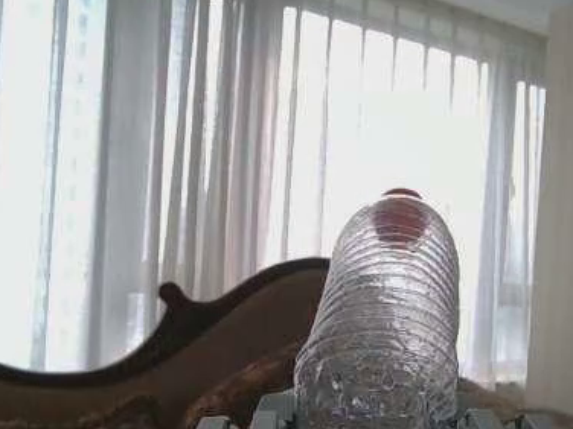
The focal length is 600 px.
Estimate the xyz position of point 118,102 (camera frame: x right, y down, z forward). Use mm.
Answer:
(-622, -410, 2329)

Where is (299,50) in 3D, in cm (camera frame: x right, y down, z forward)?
(6.0, -70.2, 266.8)

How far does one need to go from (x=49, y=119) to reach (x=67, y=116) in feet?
0.20

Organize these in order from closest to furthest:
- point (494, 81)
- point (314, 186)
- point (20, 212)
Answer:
1. point (20, 212)
2. point (314, 186)
3. point (494, 81)

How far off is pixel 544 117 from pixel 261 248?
135.6cm

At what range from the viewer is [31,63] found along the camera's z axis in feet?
7.26

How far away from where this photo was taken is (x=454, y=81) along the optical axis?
3012 millimetres

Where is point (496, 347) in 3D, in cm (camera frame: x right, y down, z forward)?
(111.1, 70.8, 305.8)

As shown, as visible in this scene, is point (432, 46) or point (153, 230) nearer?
point (153, 230)

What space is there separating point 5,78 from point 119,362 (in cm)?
110.1

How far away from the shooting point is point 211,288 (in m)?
2.44

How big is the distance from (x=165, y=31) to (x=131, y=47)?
0.15 m

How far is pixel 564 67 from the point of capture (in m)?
2.50

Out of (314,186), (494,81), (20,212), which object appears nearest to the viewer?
(20,212)

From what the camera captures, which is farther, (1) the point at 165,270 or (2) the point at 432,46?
(2) the point at 432,46

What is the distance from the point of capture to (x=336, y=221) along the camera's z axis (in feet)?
8.74

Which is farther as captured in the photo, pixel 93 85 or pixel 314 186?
pixel 314 186

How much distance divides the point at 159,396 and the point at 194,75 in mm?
1321

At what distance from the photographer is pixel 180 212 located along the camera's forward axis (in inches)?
94.95

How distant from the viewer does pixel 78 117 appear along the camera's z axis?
226.9cm

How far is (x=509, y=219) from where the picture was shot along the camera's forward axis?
313.2cm

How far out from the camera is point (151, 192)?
2.36 meters

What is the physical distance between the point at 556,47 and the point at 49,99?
2.04 meters
